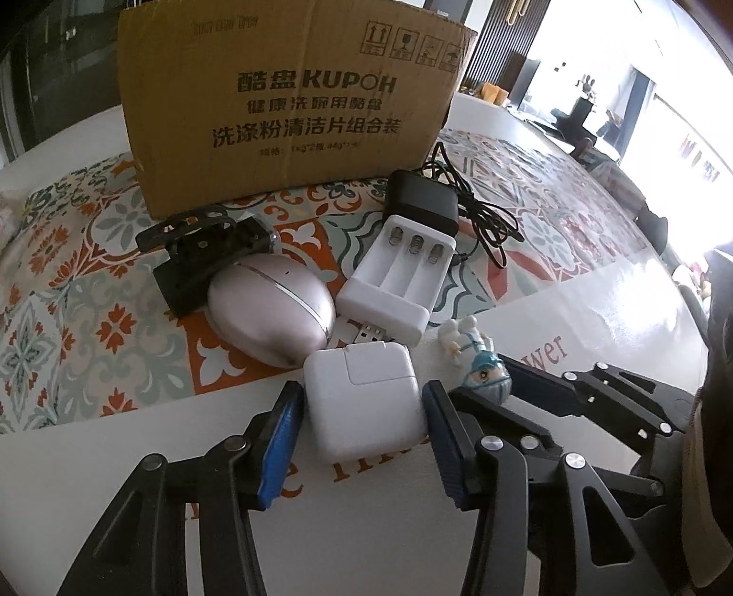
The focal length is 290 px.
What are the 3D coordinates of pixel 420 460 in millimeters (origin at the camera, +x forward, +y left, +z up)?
(118, -25, -74)

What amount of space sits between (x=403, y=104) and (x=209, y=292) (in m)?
0.18

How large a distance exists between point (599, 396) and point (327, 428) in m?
0.12

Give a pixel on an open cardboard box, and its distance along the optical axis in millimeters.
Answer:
[294, 99], 142 millimeters

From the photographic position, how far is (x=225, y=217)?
12.3cm

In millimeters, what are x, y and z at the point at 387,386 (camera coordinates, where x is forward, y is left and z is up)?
(103, -8, -32)

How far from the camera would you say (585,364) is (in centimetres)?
17.6

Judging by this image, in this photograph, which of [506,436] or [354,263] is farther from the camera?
[354,263]

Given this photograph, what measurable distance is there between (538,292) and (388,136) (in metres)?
0.17

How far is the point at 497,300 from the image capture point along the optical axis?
188mm

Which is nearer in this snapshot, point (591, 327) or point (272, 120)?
point (272, 120)

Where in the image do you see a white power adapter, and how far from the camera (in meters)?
(361, 405), 0.098 meters

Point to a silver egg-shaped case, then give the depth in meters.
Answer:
(270, 314), 0.116 meters

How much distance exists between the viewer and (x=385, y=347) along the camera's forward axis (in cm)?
11.3

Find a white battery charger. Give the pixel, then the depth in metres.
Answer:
(399, 276), 0.164 metres

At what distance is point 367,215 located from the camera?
0.680 ft

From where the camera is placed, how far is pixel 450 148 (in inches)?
12.96

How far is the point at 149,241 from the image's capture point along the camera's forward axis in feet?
0.32

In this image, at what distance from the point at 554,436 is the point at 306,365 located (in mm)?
152

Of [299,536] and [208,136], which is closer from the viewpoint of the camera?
[299,536]

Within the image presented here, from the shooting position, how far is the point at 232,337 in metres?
0.12
